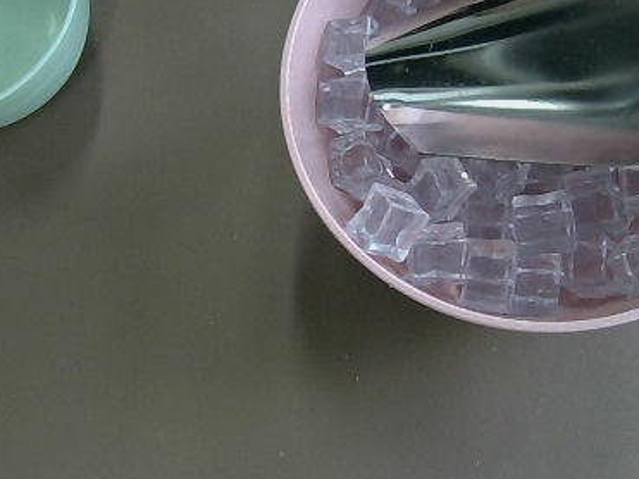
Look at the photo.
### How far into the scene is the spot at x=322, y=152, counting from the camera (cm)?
33.5

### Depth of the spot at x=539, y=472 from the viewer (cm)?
35.0

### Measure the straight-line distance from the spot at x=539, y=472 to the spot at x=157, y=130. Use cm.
25.4

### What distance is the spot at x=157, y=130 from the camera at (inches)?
16.6

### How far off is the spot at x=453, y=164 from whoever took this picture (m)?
0.329

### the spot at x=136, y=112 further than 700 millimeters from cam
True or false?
False.

